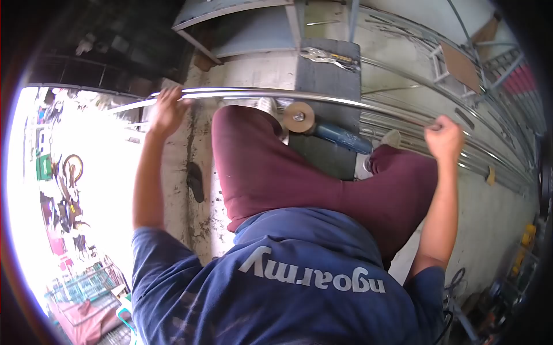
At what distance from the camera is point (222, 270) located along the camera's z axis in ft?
0.739

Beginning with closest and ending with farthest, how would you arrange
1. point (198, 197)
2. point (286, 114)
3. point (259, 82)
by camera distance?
point (286, 114) < point (259, 82) < point (198, 197)

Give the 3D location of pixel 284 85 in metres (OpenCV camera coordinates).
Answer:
(0.023, -0.557, 0.989)

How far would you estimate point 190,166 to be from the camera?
3.849 ft

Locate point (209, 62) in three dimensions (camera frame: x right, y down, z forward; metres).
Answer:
(-0.506, -0.810, 0.989)

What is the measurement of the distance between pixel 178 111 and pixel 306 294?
481 mm

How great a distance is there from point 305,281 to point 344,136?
0.439 meters

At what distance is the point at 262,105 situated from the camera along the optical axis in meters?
0.975

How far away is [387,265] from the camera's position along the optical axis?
409mm

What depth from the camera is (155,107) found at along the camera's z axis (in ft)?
1.191

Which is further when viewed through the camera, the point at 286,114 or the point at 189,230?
the point at 189,230

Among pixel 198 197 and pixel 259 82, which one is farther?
pixel 198 197

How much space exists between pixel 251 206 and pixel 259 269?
21.6 cm

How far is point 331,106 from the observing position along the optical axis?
23.01 inches

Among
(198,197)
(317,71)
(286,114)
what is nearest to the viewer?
(286,114)

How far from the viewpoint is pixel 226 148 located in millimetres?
460

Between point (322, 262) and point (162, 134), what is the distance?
0.443 metres

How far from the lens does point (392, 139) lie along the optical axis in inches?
33.72

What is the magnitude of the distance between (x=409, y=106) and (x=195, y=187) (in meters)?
1.512

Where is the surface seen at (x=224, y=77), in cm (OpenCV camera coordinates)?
(-39.6, -69.7, 106.1)

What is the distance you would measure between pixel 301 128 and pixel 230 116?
0.692 ft

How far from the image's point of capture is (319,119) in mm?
601

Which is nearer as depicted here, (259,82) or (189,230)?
(259,82)
